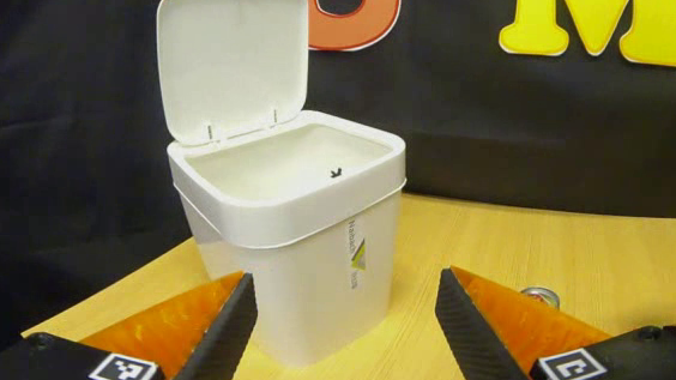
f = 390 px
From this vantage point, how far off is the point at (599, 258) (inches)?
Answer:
21 in
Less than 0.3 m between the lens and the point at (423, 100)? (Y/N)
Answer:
N
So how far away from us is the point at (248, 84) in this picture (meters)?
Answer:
0.43 m
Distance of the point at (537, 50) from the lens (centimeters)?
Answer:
52 cm
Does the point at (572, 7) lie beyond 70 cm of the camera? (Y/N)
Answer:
N
